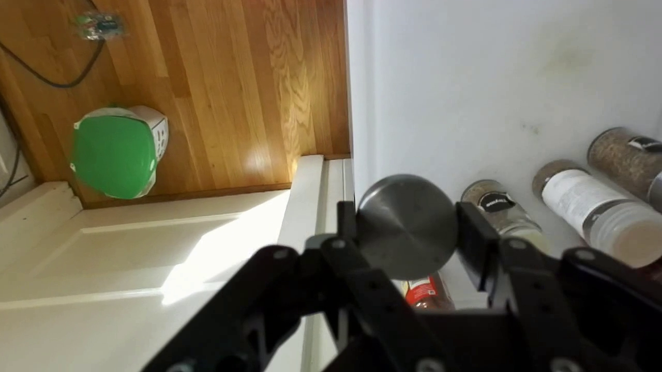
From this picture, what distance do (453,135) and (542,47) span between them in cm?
9.5

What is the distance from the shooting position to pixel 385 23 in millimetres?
295

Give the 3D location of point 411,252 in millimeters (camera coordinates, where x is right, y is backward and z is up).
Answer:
(32, -156, -27)

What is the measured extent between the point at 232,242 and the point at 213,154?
1.338 feet

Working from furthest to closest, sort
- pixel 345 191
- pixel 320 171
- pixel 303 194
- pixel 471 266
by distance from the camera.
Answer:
pixel 320 171
pixel 345 191
pixel 303 194
pixel 471 266

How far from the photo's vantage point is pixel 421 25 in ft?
0.970

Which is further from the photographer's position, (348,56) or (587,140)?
(587,140)

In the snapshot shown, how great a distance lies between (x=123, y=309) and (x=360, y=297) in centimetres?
103.1

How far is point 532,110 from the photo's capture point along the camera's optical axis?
324mm

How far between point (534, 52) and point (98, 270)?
1.229 m

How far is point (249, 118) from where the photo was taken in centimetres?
133.7

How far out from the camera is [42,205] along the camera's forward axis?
135.6cm

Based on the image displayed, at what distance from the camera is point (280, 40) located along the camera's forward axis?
1221 mm

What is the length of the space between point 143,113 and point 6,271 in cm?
63.7

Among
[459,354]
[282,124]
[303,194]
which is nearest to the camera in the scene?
[459,354]

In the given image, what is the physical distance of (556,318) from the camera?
0.277 ft

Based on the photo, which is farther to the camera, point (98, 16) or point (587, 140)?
point (98, 16)

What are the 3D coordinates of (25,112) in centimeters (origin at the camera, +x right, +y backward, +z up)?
(-109.6, -135.0, 26.7)

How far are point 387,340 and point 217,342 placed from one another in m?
0.037

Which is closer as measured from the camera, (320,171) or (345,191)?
(345,191)

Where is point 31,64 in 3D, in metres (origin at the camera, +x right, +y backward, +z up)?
(-1.014, -1.274, 0.414)

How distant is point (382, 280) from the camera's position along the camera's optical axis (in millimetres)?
98

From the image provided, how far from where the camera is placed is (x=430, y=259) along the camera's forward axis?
156 mm
